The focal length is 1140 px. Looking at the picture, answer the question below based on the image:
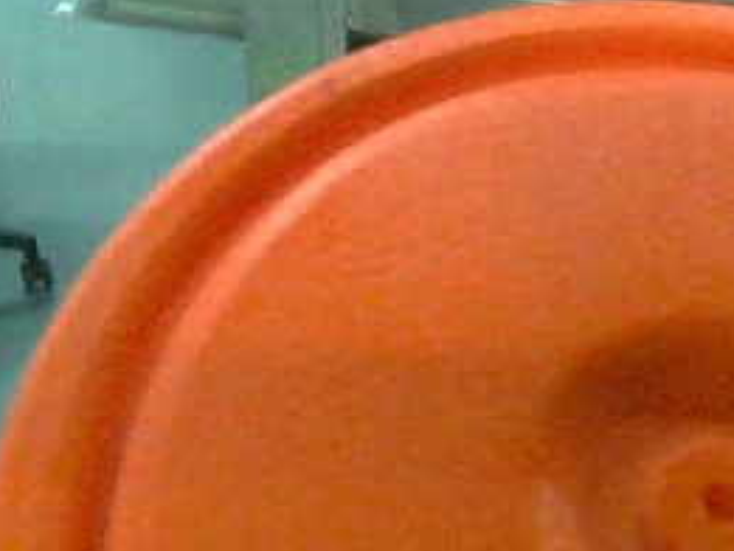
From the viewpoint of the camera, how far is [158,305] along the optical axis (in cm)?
8.3

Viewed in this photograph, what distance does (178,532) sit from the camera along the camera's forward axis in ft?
0.249

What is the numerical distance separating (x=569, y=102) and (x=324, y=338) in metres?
0.027

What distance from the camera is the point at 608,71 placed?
0.291 ft

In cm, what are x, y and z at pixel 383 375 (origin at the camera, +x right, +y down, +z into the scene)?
(0.1, 0.7, 7.9)

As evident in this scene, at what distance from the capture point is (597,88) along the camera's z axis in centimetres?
8.7

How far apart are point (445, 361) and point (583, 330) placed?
0.033 ft

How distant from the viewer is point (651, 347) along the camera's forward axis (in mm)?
80

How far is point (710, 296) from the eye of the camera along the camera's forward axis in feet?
0.263

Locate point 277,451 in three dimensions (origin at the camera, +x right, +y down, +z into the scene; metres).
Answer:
(-0.006, 0.012, 0.077)

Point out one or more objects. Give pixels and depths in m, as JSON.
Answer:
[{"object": "capacitor", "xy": [679, 490], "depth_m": 0.076}]

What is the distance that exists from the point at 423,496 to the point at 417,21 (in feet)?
2.220

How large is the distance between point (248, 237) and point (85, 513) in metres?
0.023

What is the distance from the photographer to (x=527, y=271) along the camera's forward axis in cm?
8.1

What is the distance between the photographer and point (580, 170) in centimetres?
8.5
